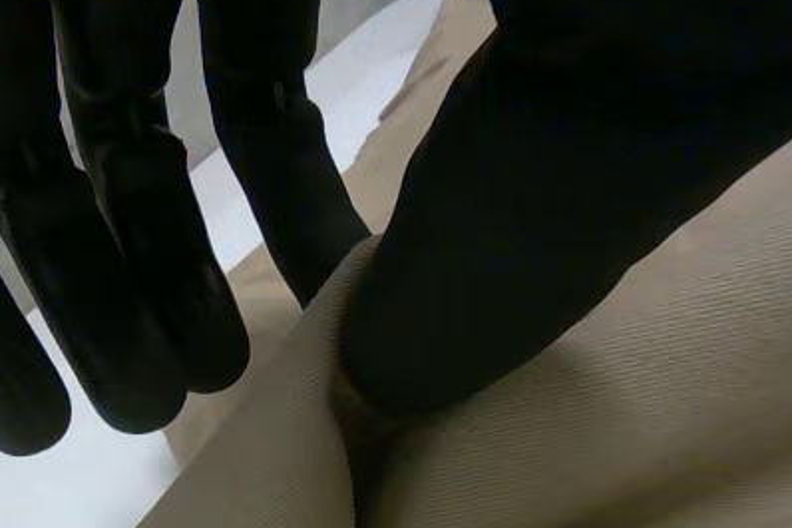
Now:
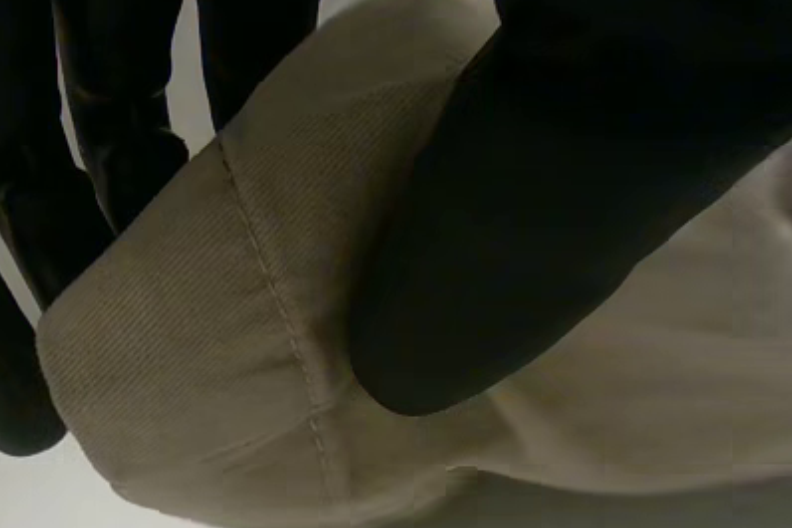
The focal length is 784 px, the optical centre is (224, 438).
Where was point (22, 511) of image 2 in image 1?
out of view
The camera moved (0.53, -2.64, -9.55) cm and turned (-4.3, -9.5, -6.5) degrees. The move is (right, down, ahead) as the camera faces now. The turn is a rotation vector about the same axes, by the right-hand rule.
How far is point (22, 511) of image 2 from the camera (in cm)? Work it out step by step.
Same point in image 1: out of view, so can't triangulate
Estimated depth ≈ 51.3 cm
